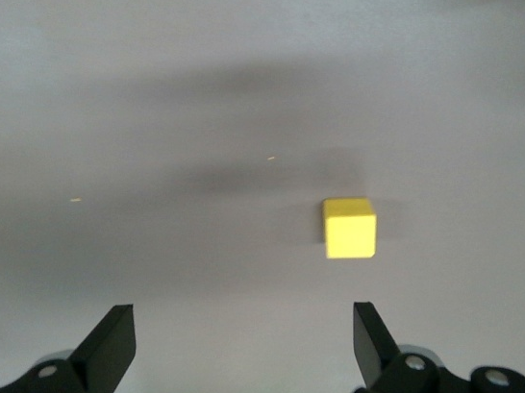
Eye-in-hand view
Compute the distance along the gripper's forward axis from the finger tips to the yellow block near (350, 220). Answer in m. 0.224
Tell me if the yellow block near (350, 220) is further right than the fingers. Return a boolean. True
